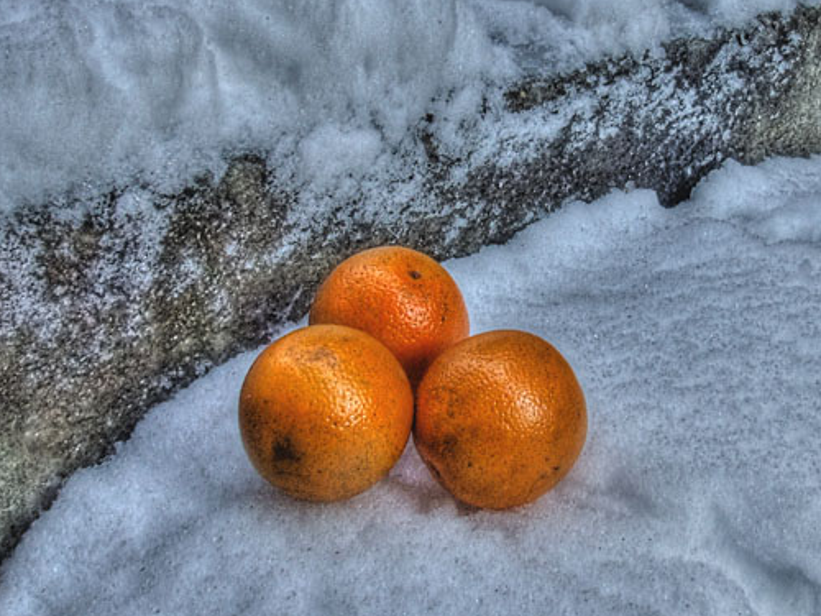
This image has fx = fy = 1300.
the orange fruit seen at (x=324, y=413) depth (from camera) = 53.1 centimetres
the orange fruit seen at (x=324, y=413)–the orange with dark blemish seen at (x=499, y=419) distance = 7.2 centimetres
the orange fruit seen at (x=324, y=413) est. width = 7.3 centimetres
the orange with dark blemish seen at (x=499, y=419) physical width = 7.3 centimetres
